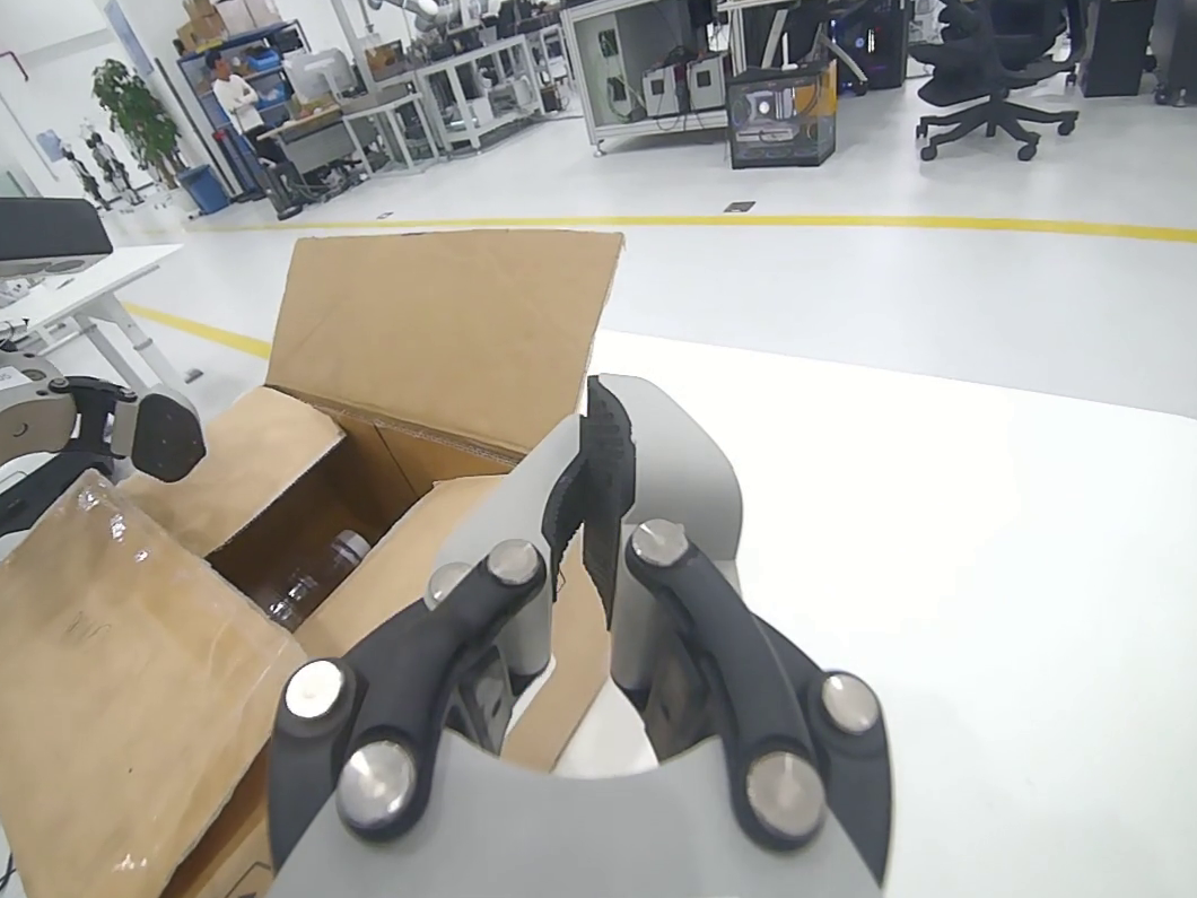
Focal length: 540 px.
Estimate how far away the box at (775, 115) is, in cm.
231.4
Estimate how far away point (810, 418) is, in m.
0.450
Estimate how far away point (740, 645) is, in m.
0.070
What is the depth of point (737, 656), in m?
0.069
